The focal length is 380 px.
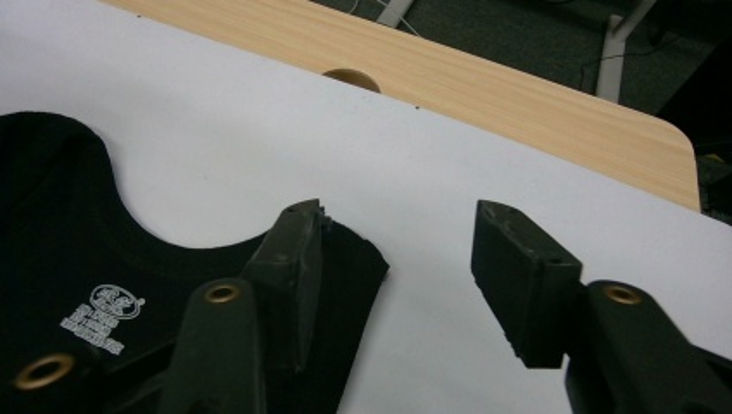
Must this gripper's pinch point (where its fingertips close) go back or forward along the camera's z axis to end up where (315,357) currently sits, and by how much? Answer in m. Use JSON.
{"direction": "forward", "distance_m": 0.043}

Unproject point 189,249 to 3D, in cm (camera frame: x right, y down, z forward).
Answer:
(-8.3, 2.0, 17.6)

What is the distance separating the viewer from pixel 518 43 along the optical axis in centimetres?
128.4

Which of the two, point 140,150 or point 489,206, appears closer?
point 489,206

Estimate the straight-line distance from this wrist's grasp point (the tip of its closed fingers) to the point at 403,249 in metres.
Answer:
0.077

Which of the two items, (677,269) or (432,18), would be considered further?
(432,18)

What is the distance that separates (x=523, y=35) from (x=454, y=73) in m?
1.239

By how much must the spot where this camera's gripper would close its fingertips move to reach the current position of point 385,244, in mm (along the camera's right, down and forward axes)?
(1, 12, 75)

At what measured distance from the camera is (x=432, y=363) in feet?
0.535

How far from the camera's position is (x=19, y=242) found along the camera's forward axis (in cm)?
17.0

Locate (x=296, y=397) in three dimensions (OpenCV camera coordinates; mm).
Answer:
(-27, 76, 148)

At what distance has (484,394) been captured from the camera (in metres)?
0.159

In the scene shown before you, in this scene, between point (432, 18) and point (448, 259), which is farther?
point (432, 18)

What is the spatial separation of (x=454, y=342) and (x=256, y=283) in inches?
4.88

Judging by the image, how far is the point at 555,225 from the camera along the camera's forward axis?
201 millimetres

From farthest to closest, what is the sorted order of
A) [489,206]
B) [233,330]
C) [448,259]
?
[448,259], [489,206], [233,330]

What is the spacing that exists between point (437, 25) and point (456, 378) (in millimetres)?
1345

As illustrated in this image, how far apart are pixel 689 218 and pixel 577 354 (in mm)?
206

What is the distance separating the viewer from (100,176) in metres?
0.185

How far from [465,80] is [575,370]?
251mm

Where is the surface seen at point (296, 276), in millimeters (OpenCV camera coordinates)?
(-13, 14, 72)

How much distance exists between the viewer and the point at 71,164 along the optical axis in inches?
7.30

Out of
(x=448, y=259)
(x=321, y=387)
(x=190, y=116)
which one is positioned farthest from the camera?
(x=190, y=116)

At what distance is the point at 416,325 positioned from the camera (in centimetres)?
17.0

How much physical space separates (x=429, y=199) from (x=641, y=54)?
1524 mm

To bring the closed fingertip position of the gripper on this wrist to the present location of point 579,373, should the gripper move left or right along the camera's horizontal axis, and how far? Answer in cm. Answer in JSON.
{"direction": "right", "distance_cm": 3.0}

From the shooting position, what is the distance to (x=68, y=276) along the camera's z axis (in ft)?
0.543
